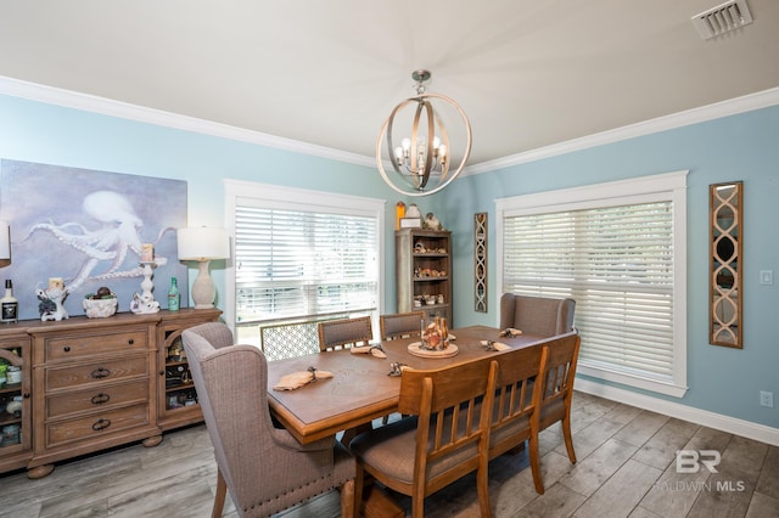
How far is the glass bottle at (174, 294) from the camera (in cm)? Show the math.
Edges: (174, 276), (174, 311)
Actual span ≈ 28.8 cm
Apparent span = 311 - 276 = 35 px
Focal length ≈ 370 px
Distance = focal length * actual span / apparent span = 370 * 28.8 / 35 = 304.5 cm
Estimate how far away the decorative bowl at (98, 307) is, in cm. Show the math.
Edges: (83, 308), (117, 306)
Actual span ≈ 25.2 cm
Apparent span = sqrt((117 - 83)^2 + (308 - 306)^2) = 34 px
Distance = focal length * actual span / apparent span = 370 * 25.2 / 34 = 274.2 cm
